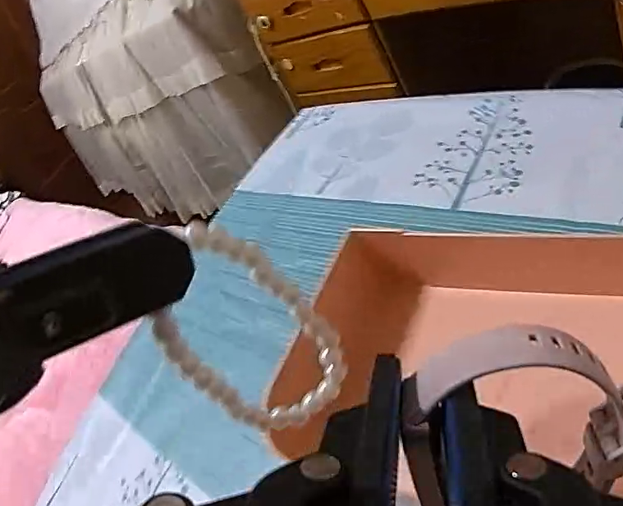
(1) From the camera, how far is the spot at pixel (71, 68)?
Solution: 176.8cm
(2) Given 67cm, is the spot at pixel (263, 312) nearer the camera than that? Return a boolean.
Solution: true
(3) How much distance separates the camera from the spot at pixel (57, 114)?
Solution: 219.1cm
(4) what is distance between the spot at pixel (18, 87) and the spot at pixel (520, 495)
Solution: 353.3cm
